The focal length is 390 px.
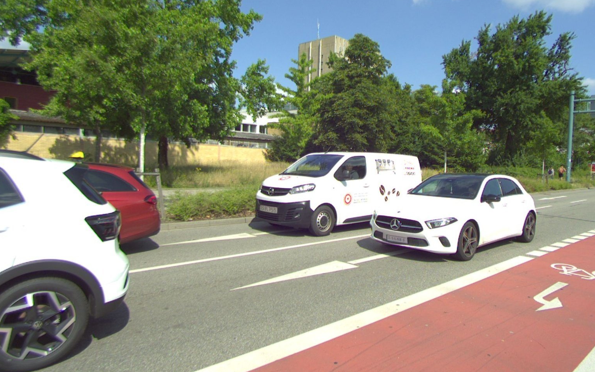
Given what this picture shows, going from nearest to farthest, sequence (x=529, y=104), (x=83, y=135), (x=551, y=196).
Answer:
1. (x=551, y=196)
2. (x=83, y=135)
3. (x=529, y=104)

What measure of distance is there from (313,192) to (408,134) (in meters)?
35.0

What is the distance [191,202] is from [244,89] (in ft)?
43.3

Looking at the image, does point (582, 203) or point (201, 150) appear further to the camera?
point (201, 150)

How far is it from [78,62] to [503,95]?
4460cm

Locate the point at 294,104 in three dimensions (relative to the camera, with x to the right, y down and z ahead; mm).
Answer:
(-146, -5097, 25009)

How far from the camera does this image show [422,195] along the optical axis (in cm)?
729

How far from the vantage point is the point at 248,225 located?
31.8 feet

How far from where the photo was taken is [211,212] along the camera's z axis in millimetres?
10386

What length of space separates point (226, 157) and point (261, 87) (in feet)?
42.3

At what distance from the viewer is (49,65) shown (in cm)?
1546

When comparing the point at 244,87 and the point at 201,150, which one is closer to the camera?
the point at 244,87

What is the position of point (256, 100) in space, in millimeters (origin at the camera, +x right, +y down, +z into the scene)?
(-2346, -4703, 22050)

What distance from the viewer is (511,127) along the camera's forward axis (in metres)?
43.3

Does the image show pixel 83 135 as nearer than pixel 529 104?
Yes

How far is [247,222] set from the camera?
33.1ft

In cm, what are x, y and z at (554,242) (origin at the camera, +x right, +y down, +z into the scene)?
(547, 115, 799)

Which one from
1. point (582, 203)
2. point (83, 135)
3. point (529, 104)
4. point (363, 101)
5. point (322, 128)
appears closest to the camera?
point (582, 203)

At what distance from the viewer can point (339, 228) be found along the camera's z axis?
9400 mm

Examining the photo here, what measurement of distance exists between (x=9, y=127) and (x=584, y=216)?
28.6 meters

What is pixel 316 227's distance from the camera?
8284 mm

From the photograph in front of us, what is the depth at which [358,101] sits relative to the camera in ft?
93.8

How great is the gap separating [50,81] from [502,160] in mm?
44654
